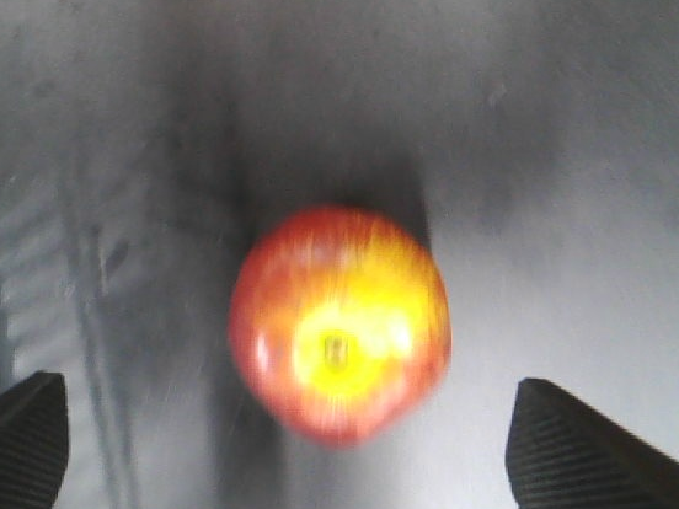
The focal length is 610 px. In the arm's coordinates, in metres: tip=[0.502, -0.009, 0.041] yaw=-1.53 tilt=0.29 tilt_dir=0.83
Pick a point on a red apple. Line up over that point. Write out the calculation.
Red apple: at (340, 331)
Where the gripper would land: (329, 337)
Error right in the picture ≈ 0.003 m
Error up in the picture ≈ 0.002 m
Picture right, in the arm's axes = (cos(yaw), sin(yaw)) = (cos(-1.53), sin(-1.53)) = (0.041, -0.999)
Picture up, in the arm's axes = (-sin(yaw), cos(yaw)) = (0.999, 0.041)
Move = error right × picture right + error up × picture up = 0.003 × (0.041, -0.999) + 0.002 × (0.999, 0.041) = (0.002, -0.003) m
Target = tip + move = (0.502, -0.009) + (0.002, -0.003) = (0.504, -0.012) m
Length of the move = √(0.002² + (-0.003)²) = 0.004 m
Lined up before the move (within 0.02 m)? 0.004 < 0.02, so yes
